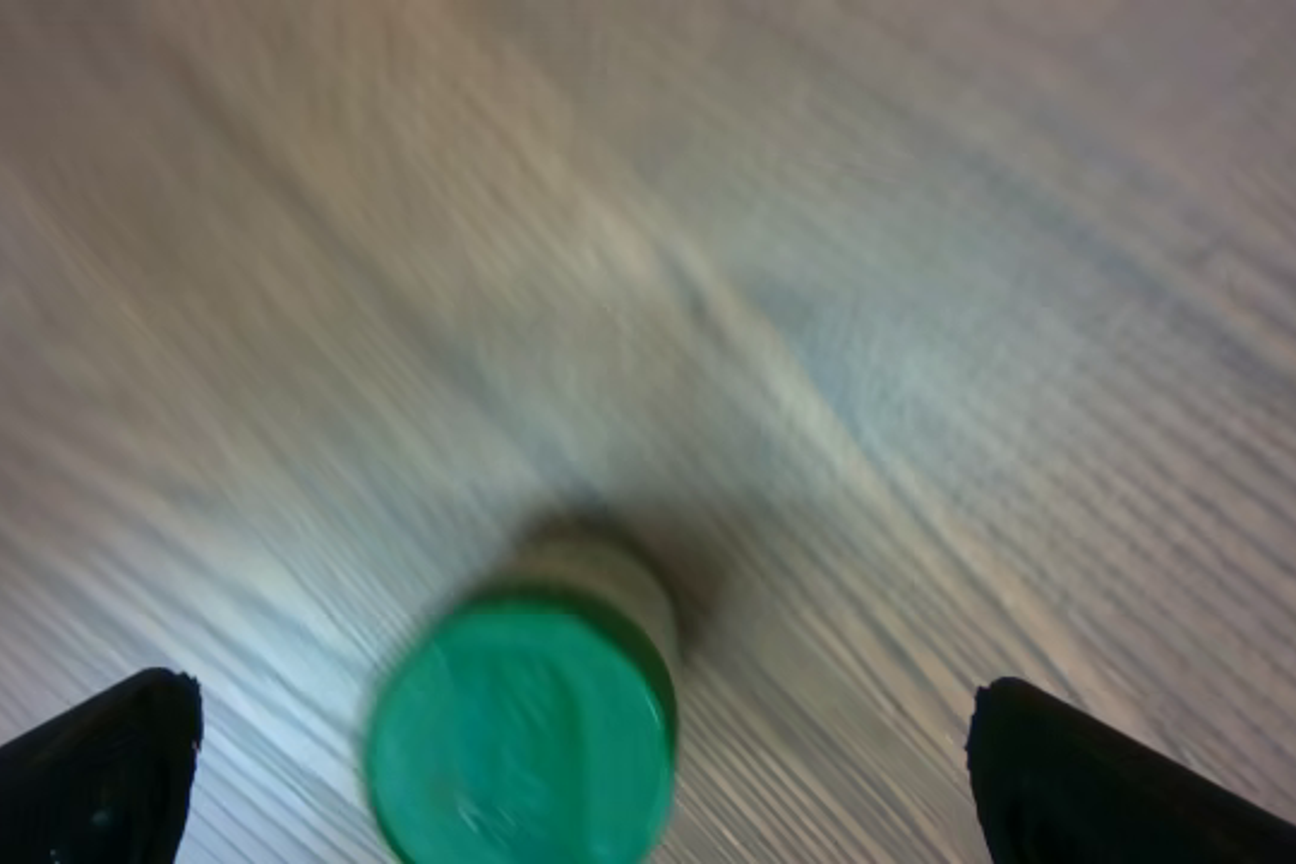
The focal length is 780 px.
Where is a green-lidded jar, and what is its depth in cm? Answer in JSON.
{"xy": [519, 754], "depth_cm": 14.8}
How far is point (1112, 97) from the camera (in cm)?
22.2
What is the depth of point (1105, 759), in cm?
7.4
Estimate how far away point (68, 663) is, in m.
0.261
